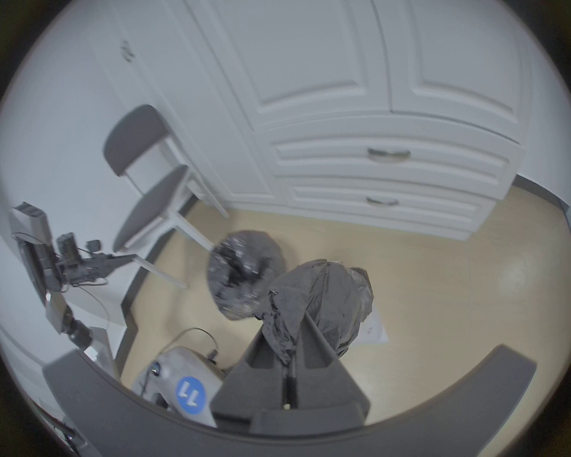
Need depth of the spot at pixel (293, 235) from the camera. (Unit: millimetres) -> Close to 714 mm.
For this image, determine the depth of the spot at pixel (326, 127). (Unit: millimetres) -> It's about 345 mm away.
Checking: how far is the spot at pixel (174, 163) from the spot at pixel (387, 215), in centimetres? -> ~116.6 cm
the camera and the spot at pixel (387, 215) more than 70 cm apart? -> nope
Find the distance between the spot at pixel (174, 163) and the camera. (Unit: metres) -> 0.793 m.
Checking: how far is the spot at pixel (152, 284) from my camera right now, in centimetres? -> It's 85.2 cm away.
